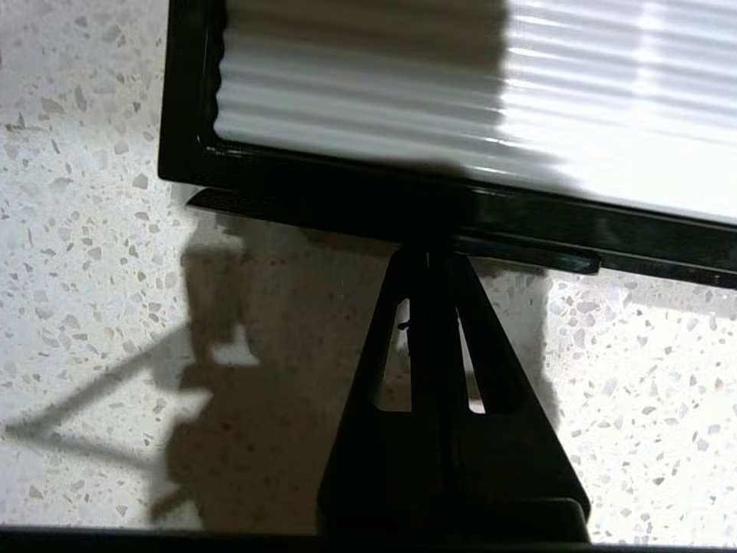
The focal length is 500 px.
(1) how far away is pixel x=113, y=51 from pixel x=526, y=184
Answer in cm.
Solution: 13.3
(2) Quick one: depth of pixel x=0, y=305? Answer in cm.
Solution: 17.0
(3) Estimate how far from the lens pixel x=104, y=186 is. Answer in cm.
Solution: 16.1
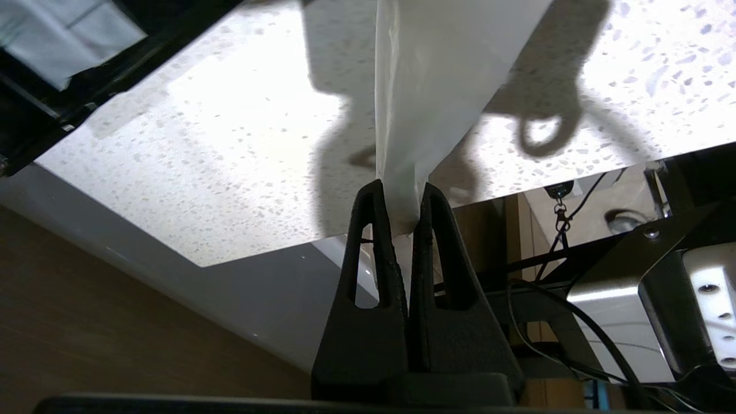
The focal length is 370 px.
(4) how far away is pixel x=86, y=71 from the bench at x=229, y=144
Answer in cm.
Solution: 7.6
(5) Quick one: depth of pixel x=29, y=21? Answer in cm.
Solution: 15.4
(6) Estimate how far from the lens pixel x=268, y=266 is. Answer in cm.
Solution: 139.5
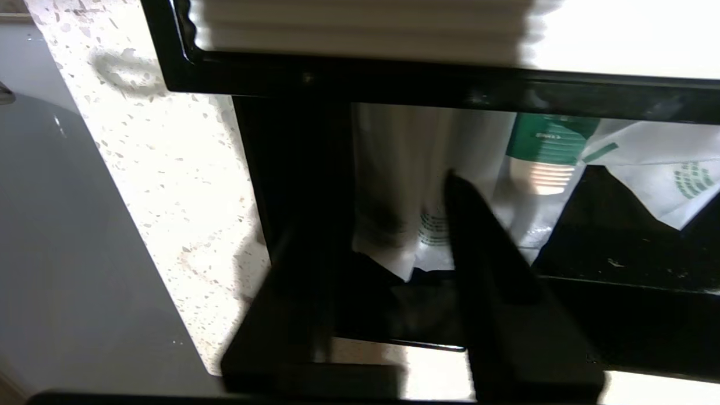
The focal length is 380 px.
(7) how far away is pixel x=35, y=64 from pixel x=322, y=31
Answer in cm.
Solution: 52.1
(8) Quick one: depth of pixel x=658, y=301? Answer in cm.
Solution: 16.8
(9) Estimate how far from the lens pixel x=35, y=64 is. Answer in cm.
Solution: 43.2
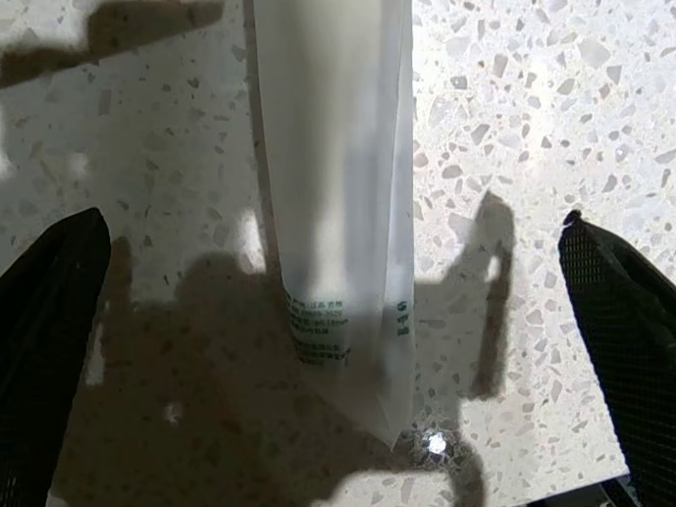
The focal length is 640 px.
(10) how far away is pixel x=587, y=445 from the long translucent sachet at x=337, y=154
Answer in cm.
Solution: 11.9
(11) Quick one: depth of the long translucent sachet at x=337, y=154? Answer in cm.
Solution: 11.1
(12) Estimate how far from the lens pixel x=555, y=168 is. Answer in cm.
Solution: 16.0
